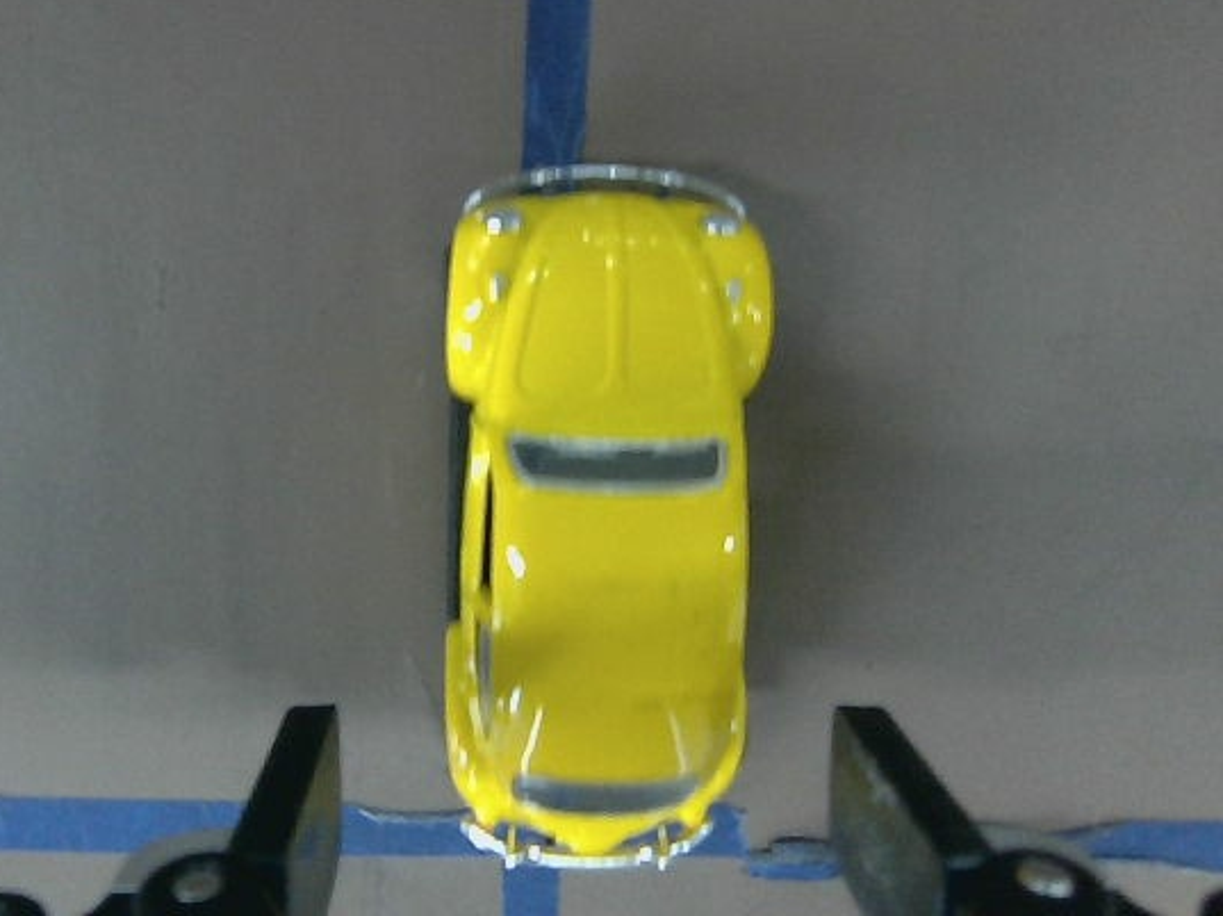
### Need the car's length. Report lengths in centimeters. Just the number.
10.4

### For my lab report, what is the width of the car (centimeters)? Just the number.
4.0

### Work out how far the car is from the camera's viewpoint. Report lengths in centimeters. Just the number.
13.9

